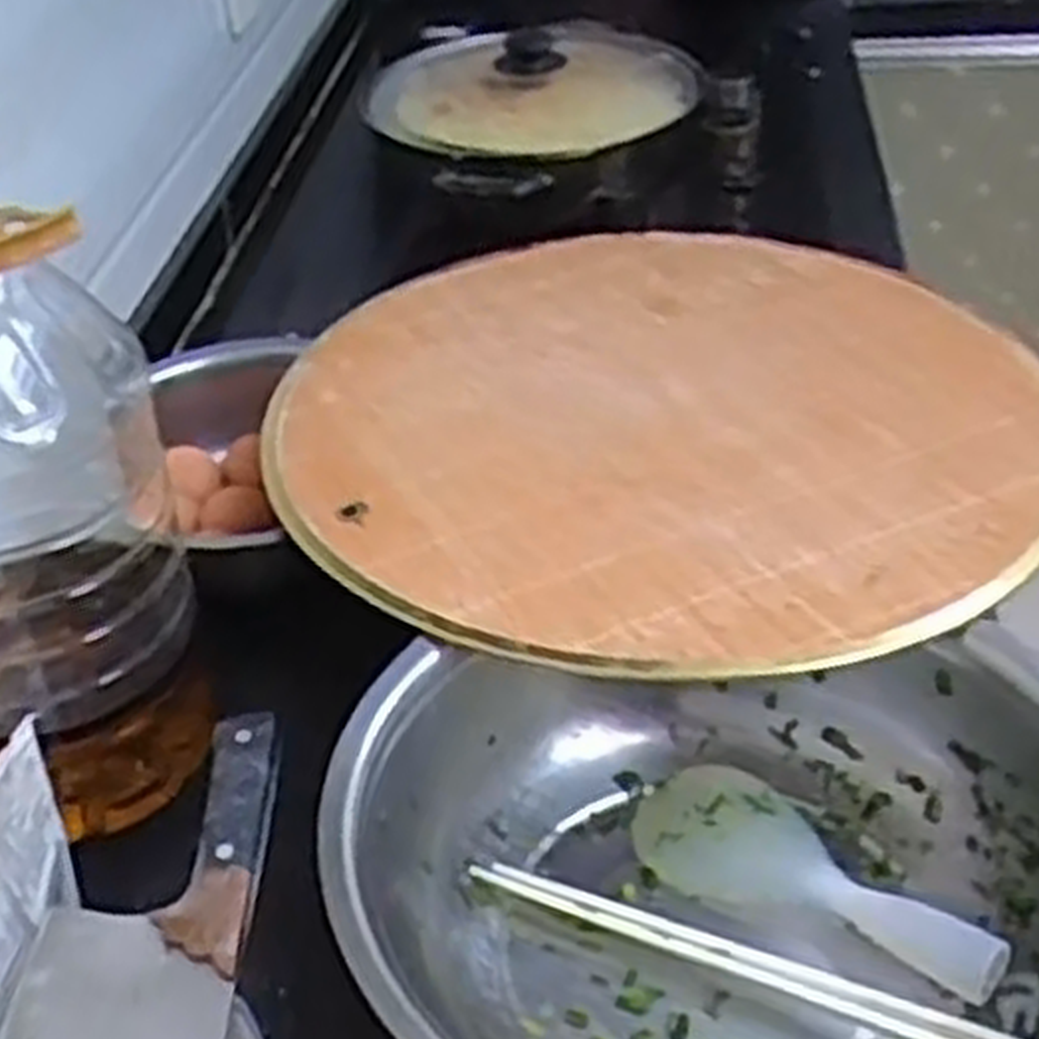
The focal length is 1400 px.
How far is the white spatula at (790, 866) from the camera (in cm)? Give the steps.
Edges: (642, 797), (1003, 977)
Physical size: about 19.4 cm
Size in the image = sqrt((1003 - 642)^2 + (977 - 797)^2) = 403 px
Depth = focal length * physical size / size in the image = 1400 * 19.4 / 403 = 67.4 cm
